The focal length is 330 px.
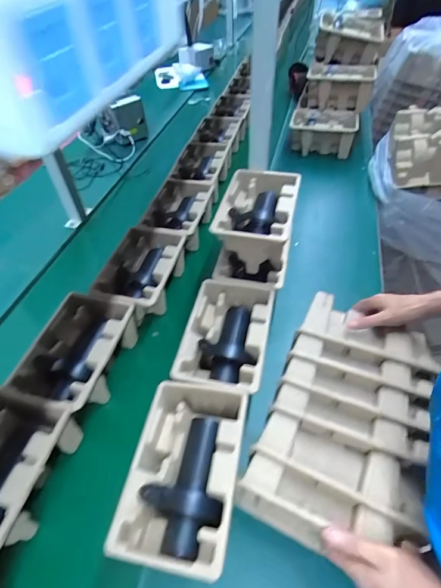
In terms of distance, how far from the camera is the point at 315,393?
0.48 metres

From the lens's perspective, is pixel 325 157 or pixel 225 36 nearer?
pixel 325 157

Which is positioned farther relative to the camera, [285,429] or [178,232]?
[178,232]

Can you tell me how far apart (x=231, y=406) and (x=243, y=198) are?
0.44m

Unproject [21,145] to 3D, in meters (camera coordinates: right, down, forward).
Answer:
(-0.078, -0.058, 0.131)

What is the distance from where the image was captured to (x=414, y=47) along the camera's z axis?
51.51 inches

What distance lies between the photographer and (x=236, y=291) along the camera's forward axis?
2.239 ft

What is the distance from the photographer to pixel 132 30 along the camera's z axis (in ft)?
0.58

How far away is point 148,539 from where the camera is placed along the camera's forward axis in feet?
1.45

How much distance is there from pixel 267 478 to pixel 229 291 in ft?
1.18

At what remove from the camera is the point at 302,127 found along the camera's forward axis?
1140mm

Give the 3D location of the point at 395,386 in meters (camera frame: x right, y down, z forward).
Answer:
(0.252, 0.133, 0.481)

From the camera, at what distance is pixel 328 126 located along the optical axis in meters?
1.15

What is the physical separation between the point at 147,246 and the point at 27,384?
1.286 feet

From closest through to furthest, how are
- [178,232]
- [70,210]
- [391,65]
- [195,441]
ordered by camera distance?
[195,441] → [178,232] → [70,210] → [391,65]

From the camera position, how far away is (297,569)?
485mm

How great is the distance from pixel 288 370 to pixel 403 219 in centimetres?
70.5

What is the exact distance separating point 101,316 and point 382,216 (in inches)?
32.09

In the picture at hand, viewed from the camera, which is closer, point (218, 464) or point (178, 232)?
point (218, 464)

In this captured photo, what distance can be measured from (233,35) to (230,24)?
9.8 centimetres

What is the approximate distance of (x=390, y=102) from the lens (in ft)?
4.72

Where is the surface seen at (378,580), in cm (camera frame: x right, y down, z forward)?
(15.3, 27.7, 32.3)

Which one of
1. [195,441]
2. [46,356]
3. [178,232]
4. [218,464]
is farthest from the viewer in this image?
[178,232]
